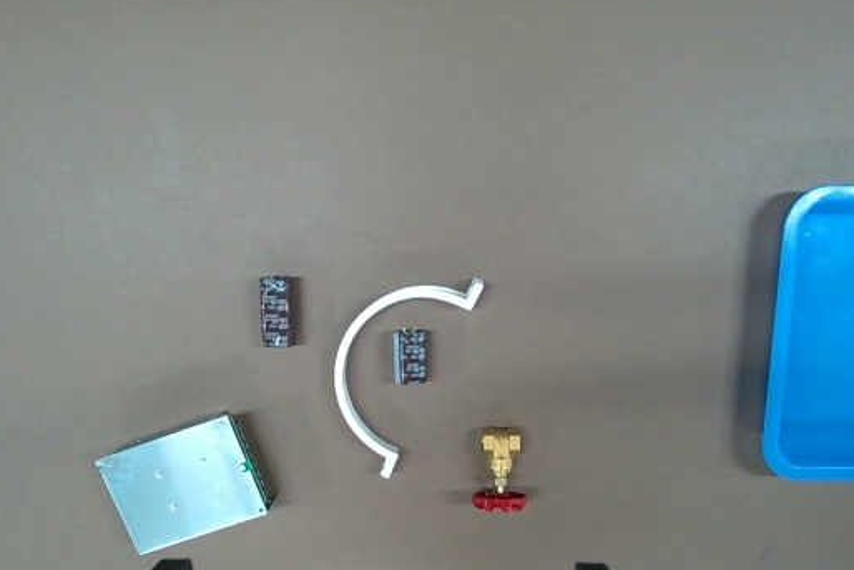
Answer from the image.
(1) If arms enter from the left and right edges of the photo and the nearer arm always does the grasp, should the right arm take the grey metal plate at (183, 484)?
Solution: no
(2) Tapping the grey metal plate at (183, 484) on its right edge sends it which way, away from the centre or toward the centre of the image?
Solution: away from the centre
